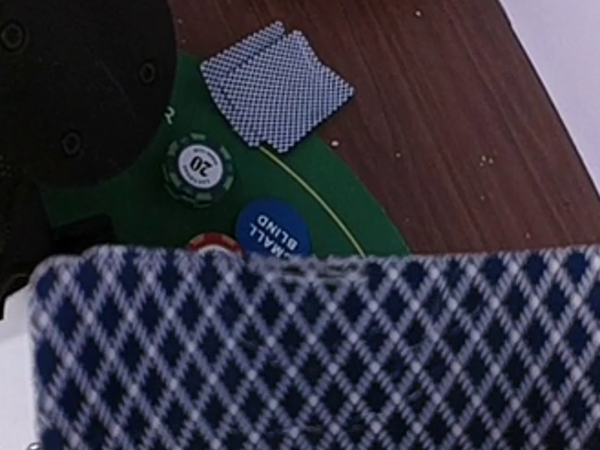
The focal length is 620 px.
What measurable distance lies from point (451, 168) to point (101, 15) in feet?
1.227

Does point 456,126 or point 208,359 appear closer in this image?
point 208,359

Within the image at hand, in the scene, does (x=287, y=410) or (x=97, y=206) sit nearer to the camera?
(x=287, y=410)

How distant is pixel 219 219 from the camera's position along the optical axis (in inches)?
13.76

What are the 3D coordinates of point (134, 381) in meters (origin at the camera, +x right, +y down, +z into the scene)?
(-0.013, 0.012, 0.047)

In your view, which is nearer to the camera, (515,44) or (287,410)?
(287,410)

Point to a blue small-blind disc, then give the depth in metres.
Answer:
[268, 230], 0.358 metres

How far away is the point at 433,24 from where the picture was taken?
0.517m

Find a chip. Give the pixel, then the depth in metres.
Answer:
[201,168], 0.339 metres

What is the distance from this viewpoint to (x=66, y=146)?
12.5 centimetres

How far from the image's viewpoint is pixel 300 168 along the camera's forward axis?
0.389 metres

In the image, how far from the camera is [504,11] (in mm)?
590

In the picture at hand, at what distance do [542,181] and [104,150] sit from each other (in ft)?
1.532

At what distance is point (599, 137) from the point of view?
557 mm

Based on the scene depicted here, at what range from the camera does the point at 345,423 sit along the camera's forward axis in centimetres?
5.0

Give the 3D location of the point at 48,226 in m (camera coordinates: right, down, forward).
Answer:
(-0.088, 0.001, 0.206)

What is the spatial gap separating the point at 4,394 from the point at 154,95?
94 millimetres

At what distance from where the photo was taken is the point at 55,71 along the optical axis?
0.391ft

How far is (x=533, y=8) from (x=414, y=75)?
19.7 centimetres
